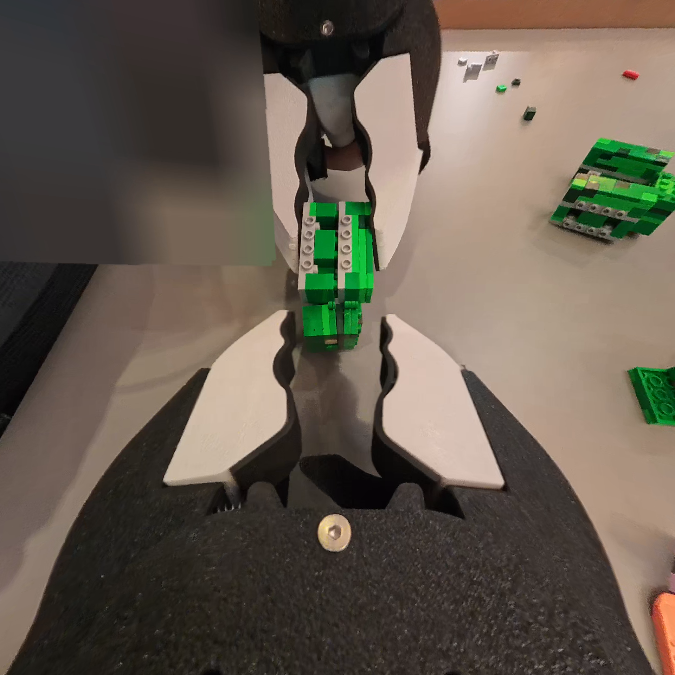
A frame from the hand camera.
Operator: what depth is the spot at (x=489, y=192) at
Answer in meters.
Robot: approximately 0.246 m
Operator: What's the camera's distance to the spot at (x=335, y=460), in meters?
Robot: approximately 0.154 m
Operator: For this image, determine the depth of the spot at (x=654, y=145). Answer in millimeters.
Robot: approximately 269 mm
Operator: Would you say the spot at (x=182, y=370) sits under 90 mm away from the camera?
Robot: no
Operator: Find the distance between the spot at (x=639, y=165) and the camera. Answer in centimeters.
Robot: approximately 20.9 cm
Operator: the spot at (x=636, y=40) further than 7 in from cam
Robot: yes
